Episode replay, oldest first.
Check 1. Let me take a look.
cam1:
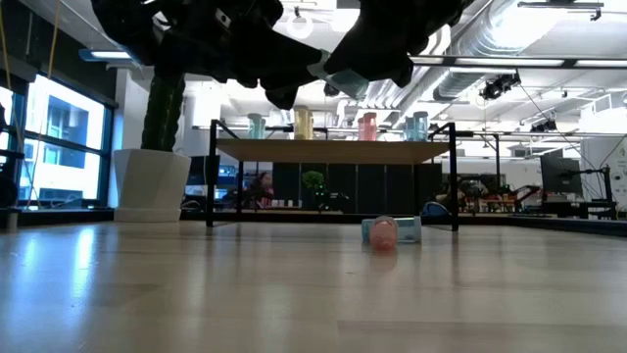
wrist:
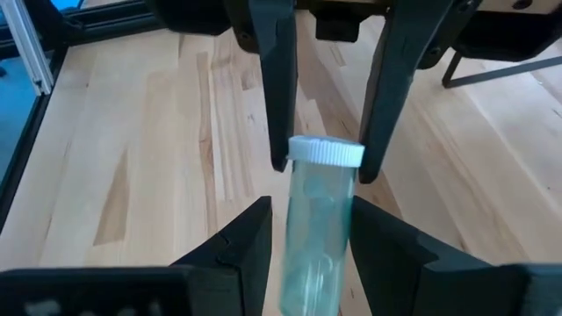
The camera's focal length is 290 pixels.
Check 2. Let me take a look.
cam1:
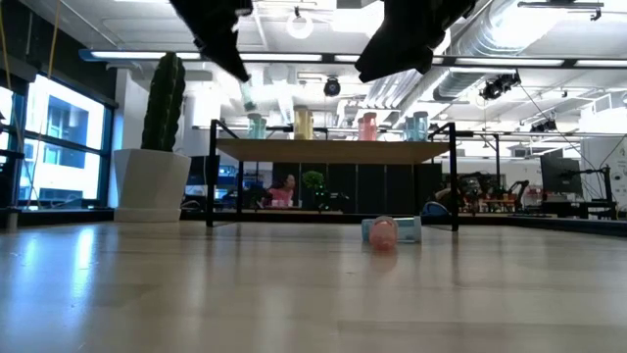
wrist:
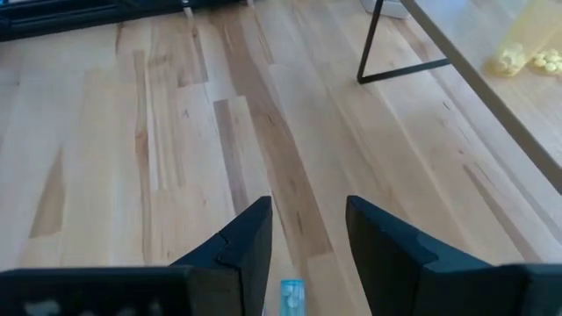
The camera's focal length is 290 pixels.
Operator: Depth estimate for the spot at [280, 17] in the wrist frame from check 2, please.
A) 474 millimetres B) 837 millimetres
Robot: A) 474 millimetres
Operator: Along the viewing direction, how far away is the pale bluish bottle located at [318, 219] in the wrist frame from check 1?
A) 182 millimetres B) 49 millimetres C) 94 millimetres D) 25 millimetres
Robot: C) 94 millimetres
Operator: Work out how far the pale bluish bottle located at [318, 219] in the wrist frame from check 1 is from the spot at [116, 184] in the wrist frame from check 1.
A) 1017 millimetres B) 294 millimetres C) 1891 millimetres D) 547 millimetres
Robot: B) 294 millimetres
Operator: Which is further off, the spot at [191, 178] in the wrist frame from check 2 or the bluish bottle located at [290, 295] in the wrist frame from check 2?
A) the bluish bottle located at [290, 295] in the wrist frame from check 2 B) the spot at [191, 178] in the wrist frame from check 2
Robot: B) the spot at [191, 178] in the wrist frame from check 2
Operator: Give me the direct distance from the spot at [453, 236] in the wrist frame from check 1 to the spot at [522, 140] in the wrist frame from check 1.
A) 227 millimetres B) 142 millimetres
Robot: B) 142 millimetres
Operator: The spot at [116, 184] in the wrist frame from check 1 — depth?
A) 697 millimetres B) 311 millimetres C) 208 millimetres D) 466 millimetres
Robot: B) 311 millimetres
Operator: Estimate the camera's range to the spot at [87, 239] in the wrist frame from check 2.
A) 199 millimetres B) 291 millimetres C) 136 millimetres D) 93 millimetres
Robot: B) 291 millimetres
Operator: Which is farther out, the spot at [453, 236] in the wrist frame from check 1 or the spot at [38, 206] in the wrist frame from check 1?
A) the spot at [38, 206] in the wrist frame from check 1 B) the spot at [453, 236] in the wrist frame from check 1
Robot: A) the spot at [38, 206] in the wrist frame from check 1
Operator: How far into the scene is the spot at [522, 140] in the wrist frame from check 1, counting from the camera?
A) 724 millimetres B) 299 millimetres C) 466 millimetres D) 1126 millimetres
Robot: B) 299 millimetres
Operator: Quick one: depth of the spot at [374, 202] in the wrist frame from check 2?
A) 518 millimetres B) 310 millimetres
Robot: B) 310 millimetres
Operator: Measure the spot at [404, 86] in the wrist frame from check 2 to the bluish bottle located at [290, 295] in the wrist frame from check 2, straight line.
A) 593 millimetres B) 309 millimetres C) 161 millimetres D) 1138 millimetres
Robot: B) 309 millimetres
